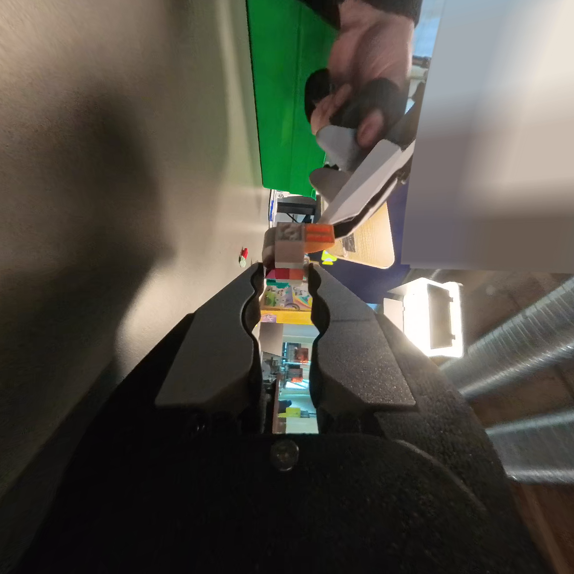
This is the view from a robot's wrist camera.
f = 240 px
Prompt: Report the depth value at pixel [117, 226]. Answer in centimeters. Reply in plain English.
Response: Seen from the camera, pixel [117, 226] lies at a depth of 7.8 centimeters.

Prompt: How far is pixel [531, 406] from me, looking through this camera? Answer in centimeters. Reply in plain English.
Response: Pixel [531, 406] is at a depth of 262.3 centimeters.

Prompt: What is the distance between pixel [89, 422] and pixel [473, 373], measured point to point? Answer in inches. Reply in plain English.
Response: The vector from pixel [89, 422] to pixel [473, 373] has a length of 130.0 inches.

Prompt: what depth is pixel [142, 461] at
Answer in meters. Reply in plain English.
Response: From where the picture was taken, pixel [142, 461] is about 0.052 meters away.

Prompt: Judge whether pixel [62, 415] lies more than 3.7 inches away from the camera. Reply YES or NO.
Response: NO

